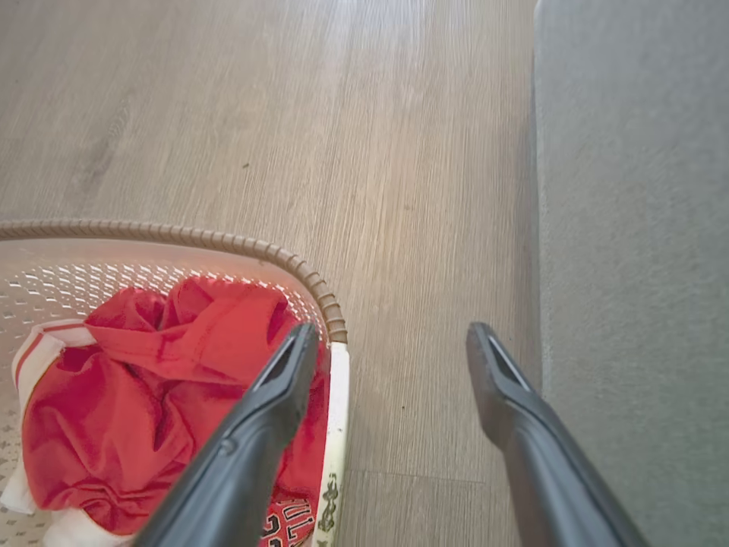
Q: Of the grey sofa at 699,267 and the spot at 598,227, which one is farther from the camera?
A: the spot at 598,227
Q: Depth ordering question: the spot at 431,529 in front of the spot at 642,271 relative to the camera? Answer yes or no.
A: no
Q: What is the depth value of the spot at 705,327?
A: around 4.5 inches
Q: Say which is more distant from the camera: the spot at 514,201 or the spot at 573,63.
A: the spot at 514,201
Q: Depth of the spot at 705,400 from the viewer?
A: around 4.4 inches
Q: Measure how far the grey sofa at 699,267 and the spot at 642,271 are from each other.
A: around 1.1 inches
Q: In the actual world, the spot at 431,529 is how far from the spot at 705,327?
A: around 10.7 inches
